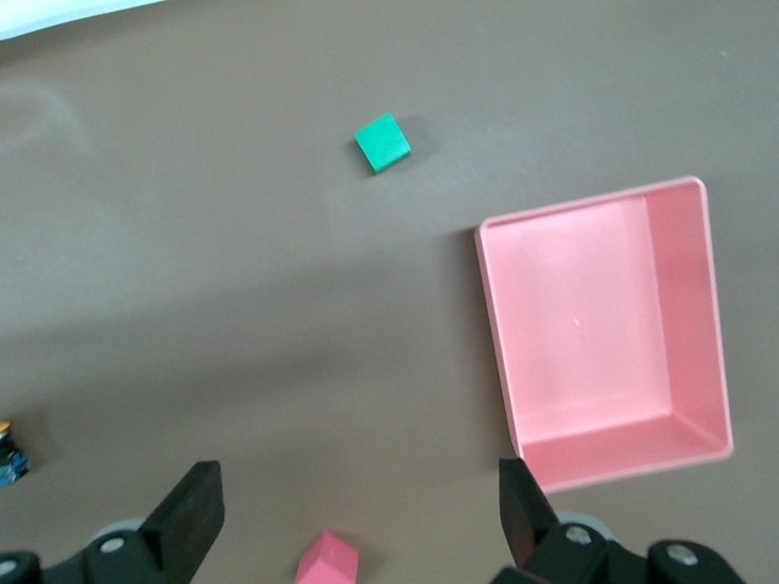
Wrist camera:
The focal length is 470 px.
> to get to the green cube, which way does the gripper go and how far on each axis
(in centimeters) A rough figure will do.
Right by 0 cm, up by 19 cm, forward by 40 cm
